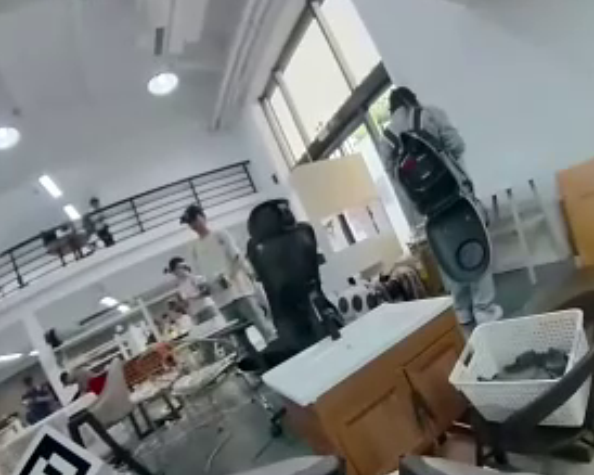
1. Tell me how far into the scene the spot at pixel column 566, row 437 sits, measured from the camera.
0.56 meters
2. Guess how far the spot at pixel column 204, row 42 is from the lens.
5.35 meters
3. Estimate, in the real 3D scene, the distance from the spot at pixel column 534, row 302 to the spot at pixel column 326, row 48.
4.52 meters
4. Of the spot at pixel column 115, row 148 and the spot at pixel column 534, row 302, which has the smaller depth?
the spot at pixel column 534, row 302
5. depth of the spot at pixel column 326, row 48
4.68 meters
